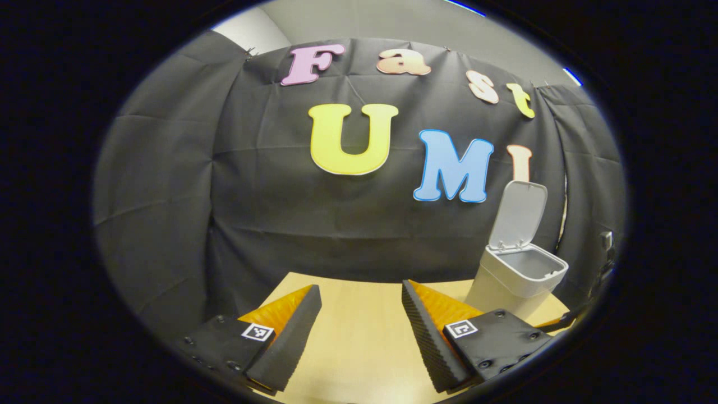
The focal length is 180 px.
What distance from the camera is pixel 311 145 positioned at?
2.259 feet

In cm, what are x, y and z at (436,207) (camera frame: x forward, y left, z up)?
(71.3, -33.2, -0.3)

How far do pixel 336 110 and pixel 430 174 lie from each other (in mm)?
515

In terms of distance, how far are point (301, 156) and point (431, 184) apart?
556mm

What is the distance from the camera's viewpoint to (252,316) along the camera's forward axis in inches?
2.88

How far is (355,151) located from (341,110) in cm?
23.5

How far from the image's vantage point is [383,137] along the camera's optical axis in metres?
0.685

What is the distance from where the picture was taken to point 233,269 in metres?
0.718

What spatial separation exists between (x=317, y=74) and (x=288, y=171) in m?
0.630

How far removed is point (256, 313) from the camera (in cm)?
7.7

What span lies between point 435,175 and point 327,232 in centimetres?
52.2

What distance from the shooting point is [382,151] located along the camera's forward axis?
0.691m

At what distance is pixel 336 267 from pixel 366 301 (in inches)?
9.24

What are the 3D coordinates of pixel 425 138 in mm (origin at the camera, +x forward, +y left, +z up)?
(672, -283, 332)

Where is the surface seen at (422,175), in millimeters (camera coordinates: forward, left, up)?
(703, -266, 148)

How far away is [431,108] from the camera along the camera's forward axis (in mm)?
655

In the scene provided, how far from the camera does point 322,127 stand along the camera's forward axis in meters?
0.683

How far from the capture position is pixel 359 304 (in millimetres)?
522
